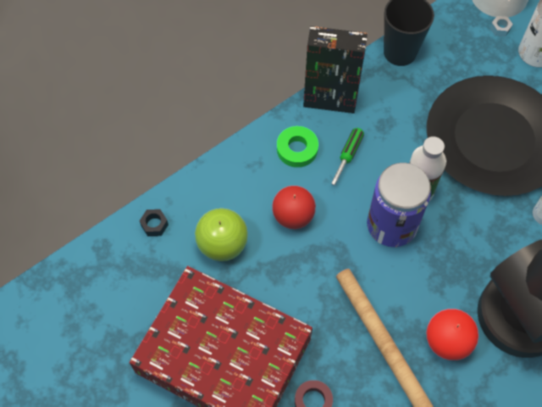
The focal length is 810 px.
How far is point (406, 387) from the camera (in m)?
1.16
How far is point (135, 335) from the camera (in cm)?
121.6
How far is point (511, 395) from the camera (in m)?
1.18
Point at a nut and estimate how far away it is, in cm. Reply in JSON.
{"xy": [501, 22], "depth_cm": 147.0}
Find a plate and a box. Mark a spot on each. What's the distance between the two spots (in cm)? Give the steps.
Plate: pixel (490, 134), depth ≈ 136.9 cm
Box: pixel (220, 346), depth ≈ 114.5 cm
Gap across the image ≈ 54.7 cm
Depth gap = 136.9 − 114.5 = 22.4 cm
Total distance = √(gap across the image² + depth gap²) = √(54.7² + 22.4²) = 59.1 cm
